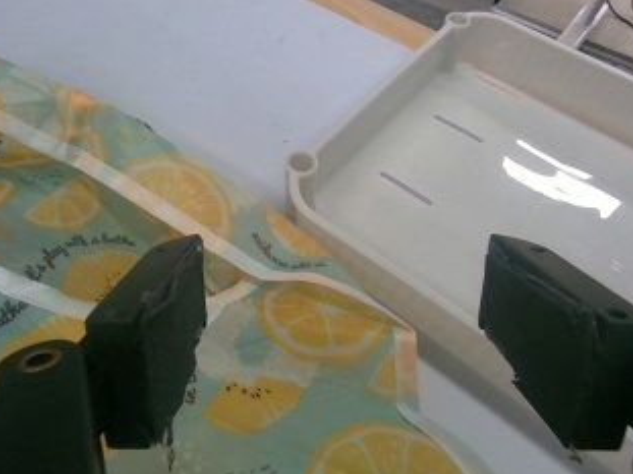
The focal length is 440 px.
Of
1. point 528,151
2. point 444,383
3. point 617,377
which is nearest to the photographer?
point 617,377

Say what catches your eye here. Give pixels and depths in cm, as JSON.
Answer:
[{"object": "white plastic tray", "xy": [385, 271], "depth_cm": 19.3}]

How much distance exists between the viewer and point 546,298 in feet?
0.258

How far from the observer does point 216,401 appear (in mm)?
132

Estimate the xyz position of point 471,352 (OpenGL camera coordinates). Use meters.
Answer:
(0.068, -0.051, -0.197)

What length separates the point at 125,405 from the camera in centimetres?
6.8

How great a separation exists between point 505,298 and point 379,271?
0.106m

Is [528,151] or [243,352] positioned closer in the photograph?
[243,352]

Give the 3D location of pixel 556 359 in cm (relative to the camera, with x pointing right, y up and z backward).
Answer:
(4.1, -2.1, -7.6)

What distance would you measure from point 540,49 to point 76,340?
306mm

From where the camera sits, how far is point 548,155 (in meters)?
0.281

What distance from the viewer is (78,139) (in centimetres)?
17.6

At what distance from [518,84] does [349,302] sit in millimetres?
236

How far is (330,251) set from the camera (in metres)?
0.209

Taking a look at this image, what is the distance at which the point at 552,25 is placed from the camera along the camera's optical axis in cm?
143.0

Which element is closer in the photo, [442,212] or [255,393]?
[255,393]

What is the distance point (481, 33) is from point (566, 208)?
0.131 metres

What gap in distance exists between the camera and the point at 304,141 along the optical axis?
28.0cm
